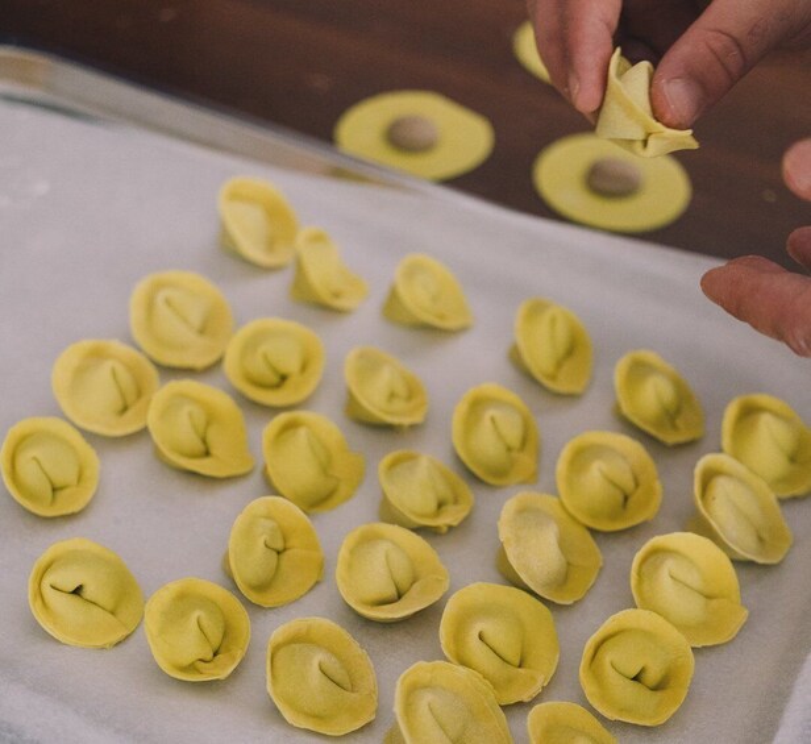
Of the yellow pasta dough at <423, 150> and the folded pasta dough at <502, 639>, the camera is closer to the folded pasta dough.
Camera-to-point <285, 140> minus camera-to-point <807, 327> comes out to 214 mm.
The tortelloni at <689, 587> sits 551 mm from the camera.
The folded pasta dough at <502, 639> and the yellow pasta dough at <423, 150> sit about 264 mm from each other.
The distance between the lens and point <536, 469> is 596 mm.
